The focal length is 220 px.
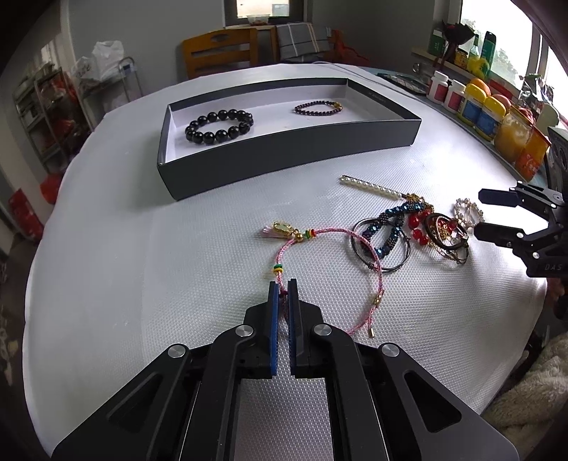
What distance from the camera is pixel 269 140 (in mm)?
167

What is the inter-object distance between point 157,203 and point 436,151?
352mm

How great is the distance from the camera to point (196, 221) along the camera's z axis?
0.165m

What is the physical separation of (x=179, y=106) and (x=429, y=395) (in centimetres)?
35.7

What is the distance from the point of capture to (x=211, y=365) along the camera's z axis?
0.176ft

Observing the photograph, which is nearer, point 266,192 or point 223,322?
point 223,322

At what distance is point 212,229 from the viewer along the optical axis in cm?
16.0

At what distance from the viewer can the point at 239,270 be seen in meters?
0.141

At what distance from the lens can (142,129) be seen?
0.282m

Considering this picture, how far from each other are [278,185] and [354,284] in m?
0.105

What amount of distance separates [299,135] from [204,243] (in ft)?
0.386

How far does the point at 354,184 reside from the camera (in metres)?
0.188

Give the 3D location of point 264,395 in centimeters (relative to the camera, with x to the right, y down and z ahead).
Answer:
(-1.1, 8.8, 9.5)

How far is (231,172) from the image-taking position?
17.8cm

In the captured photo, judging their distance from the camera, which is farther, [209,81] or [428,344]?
[209,81]

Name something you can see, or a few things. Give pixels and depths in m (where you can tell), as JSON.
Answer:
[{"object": "dark tray", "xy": [284, 156], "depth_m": 0.187}, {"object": "pink cord bracelet", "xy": [380, 274]}, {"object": "black bead bracelet", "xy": [219, 127]}, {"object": "wooden chair", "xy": [220, 53], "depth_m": 0.851}, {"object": "thin dark bracelet", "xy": [318, 107]}, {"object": "pearl bar clip", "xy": [371, 187], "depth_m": 0.184}]

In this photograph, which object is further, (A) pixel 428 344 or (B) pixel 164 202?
(B) pixel 164 202

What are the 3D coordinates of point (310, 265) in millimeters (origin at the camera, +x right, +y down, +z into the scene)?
(18, 20, 143)
